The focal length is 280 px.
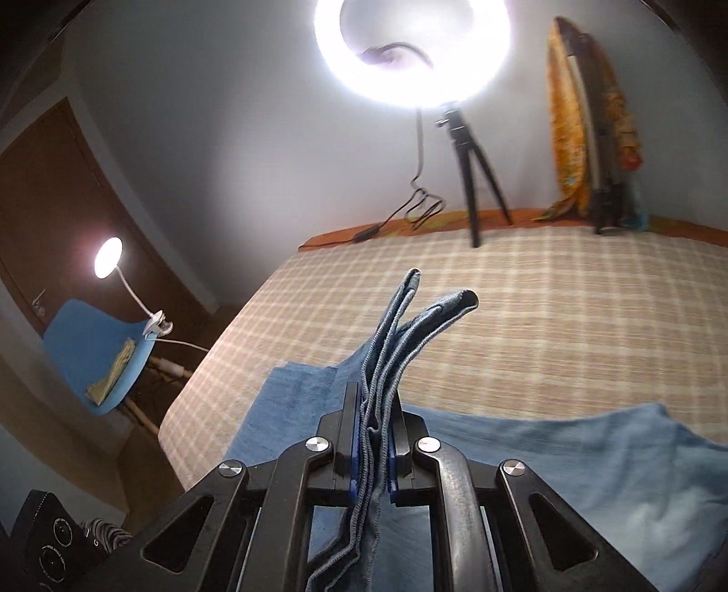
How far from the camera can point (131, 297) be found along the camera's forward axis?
1.112 meters

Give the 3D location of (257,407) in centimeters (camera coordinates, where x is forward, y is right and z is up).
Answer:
(32.3, -13.7, -14.1)

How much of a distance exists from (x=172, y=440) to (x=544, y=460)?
1.783 ft

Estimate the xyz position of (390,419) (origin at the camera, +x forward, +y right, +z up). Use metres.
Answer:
(0.089, 0.009, -0.042)

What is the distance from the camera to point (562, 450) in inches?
5.62

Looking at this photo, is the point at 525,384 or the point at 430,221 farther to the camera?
the point at 430,221

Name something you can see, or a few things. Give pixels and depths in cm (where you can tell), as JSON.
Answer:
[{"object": "beige checked bed", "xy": [546, 310], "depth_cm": 24.8}, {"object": "pants", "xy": [400, 328]}, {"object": "clip lamp", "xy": [157, 325], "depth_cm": 68.4}, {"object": "orange cloth", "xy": [569, 128], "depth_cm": 25.1}, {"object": "tripod", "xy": [465, 155], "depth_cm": 32.7}]

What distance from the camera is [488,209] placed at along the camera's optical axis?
425 mm

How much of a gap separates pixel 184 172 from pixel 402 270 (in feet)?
2.747

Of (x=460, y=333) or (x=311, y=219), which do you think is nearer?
(x=460, y=333)

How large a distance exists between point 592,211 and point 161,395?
1.384 metres

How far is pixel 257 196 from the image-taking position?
695 millimetres

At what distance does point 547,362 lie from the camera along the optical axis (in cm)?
20.9

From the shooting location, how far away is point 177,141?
2.109 feet

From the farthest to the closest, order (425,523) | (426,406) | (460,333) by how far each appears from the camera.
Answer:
1. (460,333)
2. (426,406)
3. (425,523)

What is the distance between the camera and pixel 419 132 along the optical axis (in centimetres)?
38.7

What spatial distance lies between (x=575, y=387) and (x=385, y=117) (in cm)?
44.8

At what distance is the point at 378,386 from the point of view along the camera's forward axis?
0.313ft
